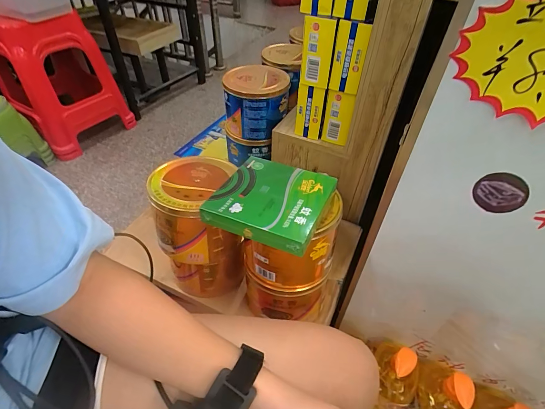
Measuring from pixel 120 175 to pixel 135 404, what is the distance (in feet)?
3.71

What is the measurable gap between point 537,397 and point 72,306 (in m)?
0.74

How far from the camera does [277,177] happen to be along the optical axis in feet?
1.40

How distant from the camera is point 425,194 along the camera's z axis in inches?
16.12

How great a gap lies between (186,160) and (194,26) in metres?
1.56

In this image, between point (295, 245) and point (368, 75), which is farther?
point (368, 75)

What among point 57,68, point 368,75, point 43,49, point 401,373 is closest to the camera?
point 368,75

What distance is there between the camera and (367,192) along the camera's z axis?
2.089ft

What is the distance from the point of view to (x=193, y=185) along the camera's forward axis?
446 mm

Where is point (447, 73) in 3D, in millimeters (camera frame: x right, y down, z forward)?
(178, -134, 318)

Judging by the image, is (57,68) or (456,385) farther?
(57,68)

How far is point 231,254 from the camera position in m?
0.52

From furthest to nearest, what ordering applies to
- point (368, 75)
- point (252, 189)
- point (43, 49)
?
point (43, 49), point (368, 75), point (252, 189)

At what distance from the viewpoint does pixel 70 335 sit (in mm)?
312

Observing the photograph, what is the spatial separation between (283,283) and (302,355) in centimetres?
12.9

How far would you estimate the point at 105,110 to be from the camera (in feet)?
4.68

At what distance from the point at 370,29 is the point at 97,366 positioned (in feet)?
1.83

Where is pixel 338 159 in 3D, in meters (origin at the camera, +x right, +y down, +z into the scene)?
(0.128, -0.088, 0.606)

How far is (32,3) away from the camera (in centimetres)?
103.9

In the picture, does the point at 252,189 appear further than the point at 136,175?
No

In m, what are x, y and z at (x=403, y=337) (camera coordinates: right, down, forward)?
(0.266, 0.270, 0.631)

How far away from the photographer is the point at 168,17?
175.9 centimetres

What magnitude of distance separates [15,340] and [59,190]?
6.20 inches
